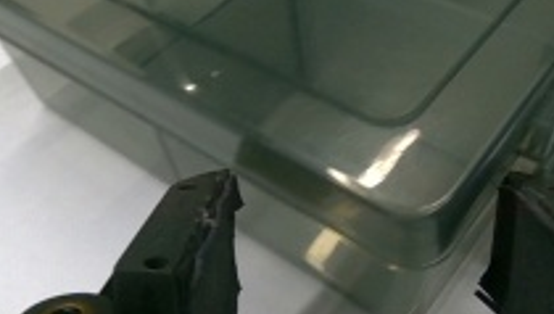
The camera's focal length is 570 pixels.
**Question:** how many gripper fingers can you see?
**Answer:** Two

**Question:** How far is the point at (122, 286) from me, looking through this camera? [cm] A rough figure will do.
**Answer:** 7

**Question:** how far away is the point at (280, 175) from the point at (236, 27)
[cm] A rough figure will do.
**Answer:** 3

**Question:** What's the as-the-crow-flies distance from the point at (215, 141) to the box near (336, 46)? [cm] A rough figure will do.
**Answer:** 3

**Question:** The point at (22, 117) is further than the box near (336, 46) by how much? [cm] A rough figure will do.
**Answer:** 7

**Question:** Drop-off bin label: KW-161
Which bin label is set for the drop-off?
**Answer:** The drop-off bin label is KW-161.

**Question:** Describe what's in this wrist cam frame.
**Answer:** Two dark gripper fingers are positioned near the corner of a clear, greenish-grey plastic container on a white surface.

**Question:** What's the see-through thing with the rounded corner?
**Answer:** It's a clear plastic container with a greenish-grey tint.

